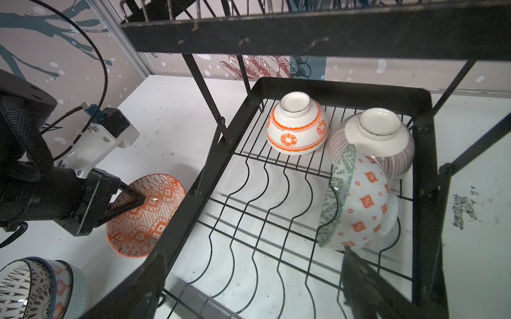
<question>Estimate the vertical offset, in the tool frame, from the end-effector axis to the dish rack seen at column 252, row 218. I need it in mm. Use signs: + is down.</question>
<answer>120</answer>
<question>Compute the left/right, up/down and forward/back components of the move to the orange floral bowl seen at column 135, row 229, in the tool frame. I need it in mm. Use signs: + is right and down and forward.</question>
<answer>-187, 139, 147</answer>
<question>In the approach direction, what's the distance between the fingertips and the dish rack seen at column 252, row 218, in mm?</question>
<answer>148</answer>
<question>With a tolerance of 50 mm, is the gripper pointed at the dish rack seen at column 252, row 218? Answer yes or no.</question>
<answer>no</answer>
